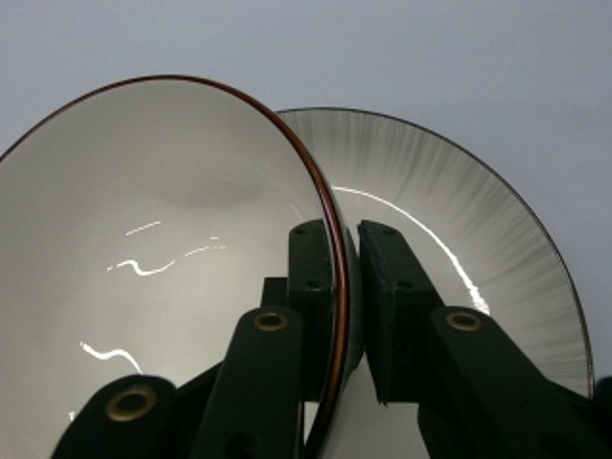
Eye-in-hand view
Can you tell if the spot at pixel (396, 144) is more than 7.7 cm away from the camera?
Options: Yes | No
Yes
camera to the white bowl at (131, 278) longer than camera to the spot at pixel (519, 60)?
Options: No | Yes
No
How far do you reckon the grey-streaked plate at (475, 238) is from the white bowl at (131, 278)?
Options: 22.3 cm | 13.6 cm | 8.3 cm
13.6 cm
